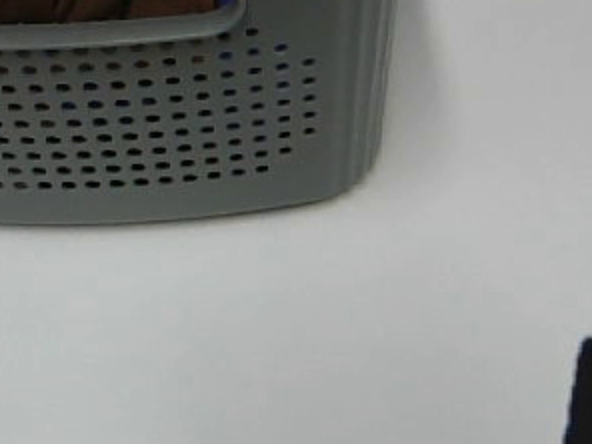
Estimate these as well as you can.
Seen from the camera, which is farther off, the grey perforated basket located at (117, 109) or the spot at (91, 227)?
the spot at (91, 227)
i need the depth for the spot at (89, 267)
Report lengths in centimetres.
43.3 centimetres
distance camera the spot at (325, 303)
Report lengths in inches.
16.5 inches
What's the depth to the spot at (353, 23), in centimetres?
36.0 centimetres
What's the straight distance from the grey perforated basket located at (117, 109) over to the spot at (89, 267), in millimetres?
89 millimetres
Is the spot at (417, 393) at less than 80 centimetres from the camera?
yes
